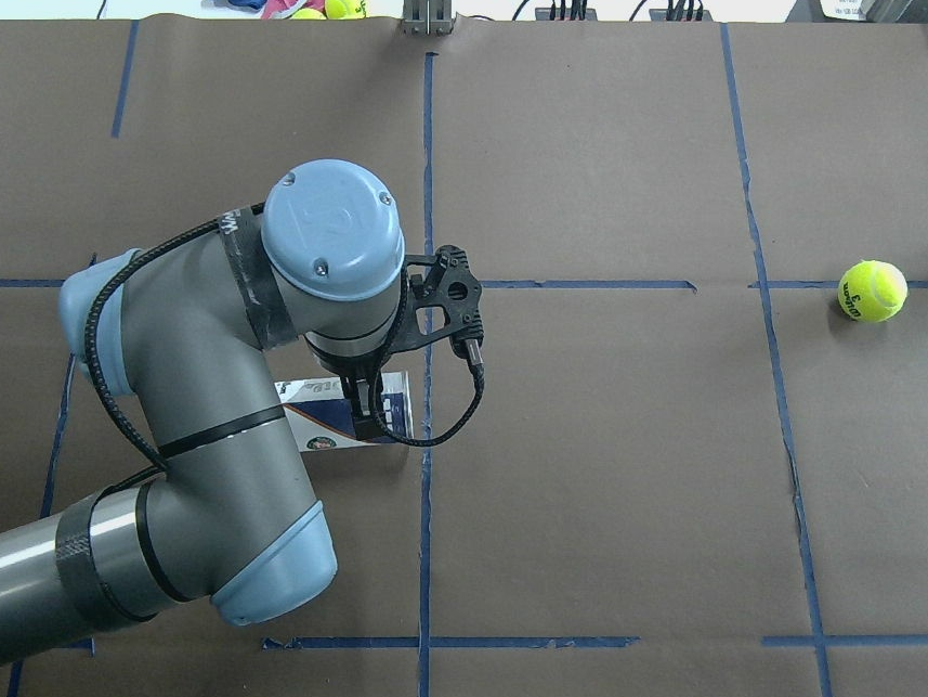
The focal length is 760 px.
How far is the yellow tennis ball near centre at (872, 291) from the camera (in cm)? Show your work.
Edges: (872, 260), (872, 322)
Physical size ≈ 6.9 cm
Apparent size = 322 - 260 = 62 px
Depth = focal length * physical size / apparent size = 760 * 6.9 / 62 = 84.6 cm
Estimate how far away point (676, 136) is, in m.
0.977
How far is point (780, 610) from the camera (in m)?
0.767
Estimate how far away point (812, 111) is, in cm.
98.6
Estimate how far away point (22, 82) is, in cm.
99.1
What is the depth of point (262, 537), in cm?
41.5
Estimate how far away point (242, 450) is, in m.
0.417
